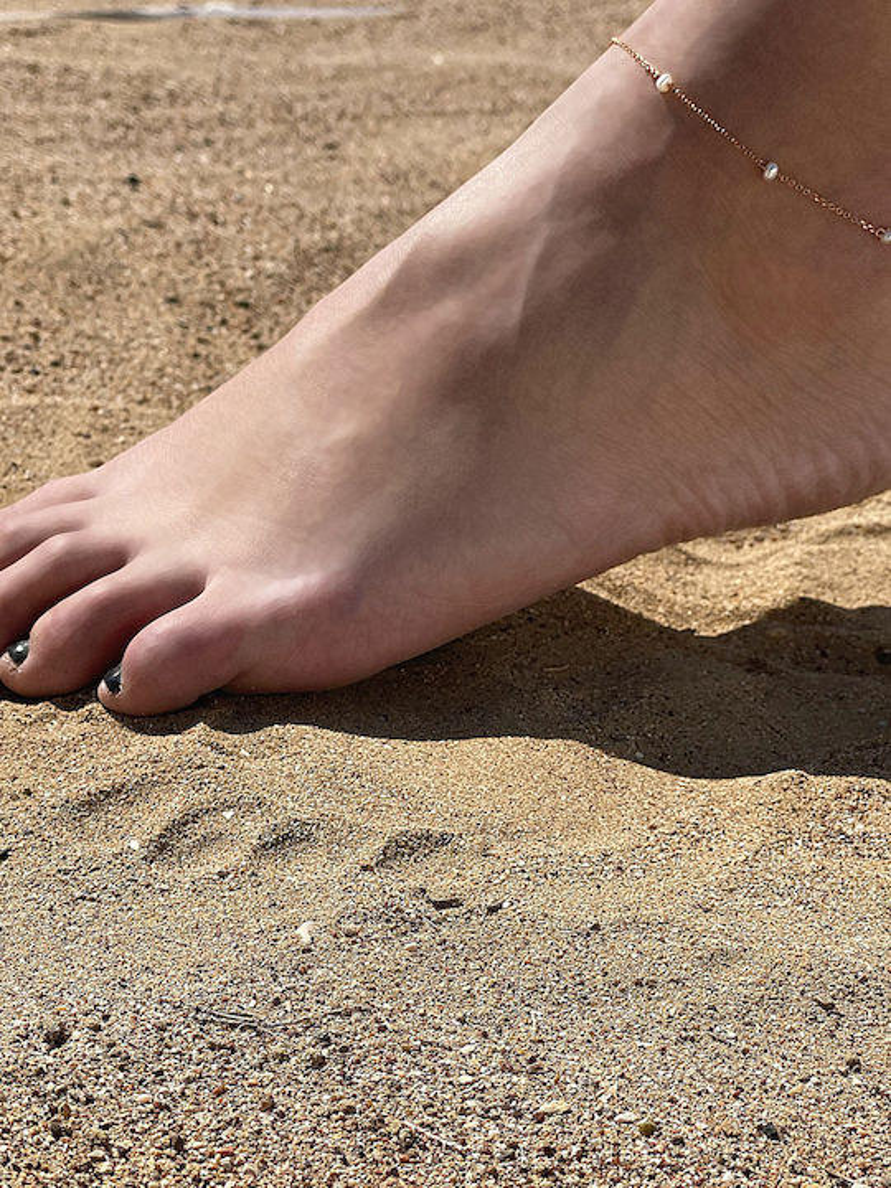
The segment joining the tiny twig at [236, 1018] and point [459, 438] has a length of 7.0 inches.
The extra depth of point [459, 438] over point [466, 997] is 4.3 inches.
Of the pair the tiny twig at [236, 1018] and point [675, 208], the one farther out is point [675, 208].
Point [347, 829] lies at a distance from point [675, 208] of about 7.2 inches.
The estimated depth of point [347, 829] from the camera is 20.6 inches.
